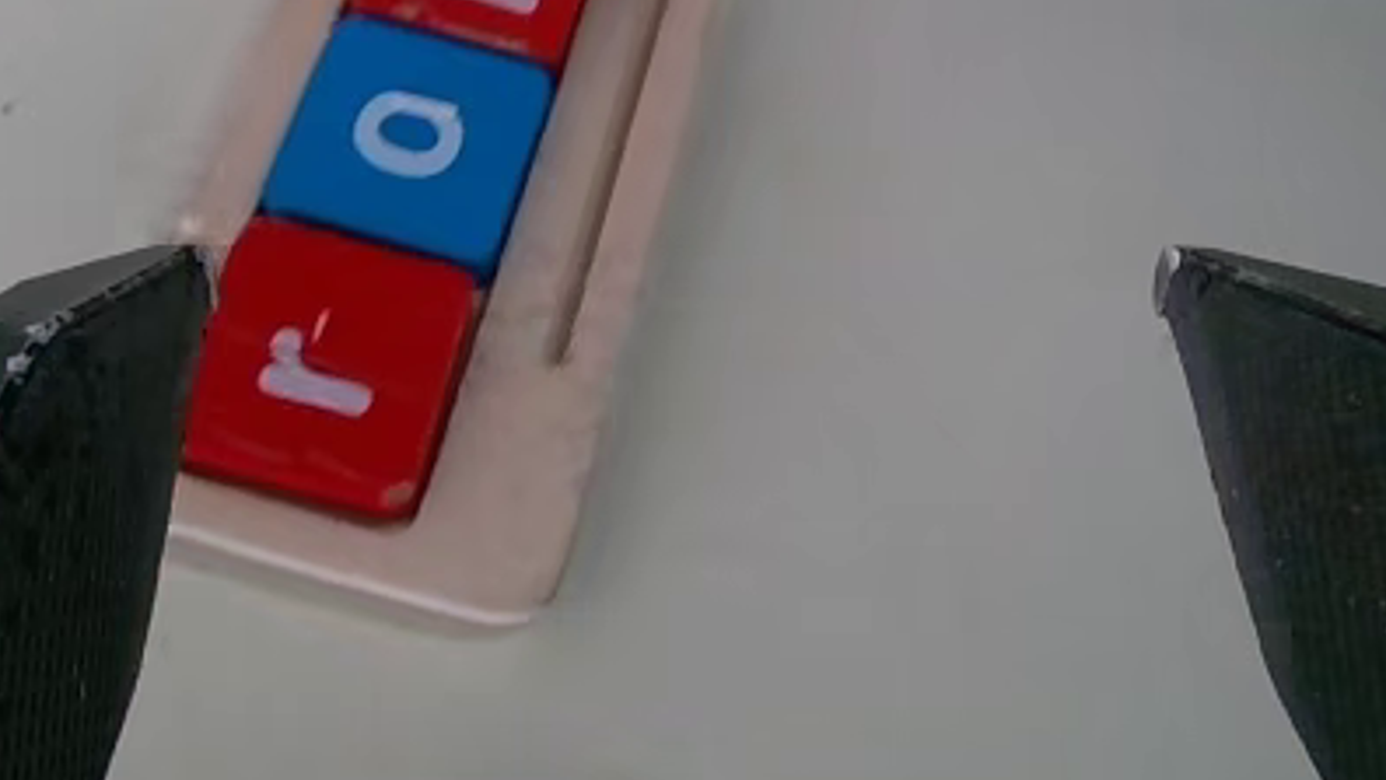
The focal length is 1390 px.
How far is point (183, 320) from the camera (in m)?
0.098
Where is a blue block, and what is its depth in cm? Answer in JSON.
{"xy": [411, 138], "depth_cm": 18.4}
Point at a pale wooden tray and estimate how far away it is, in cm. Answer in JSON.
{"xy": [481, 557], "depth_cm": 16.3}
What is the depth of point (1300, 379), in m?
0.084
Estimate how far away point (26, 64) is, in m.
0.198
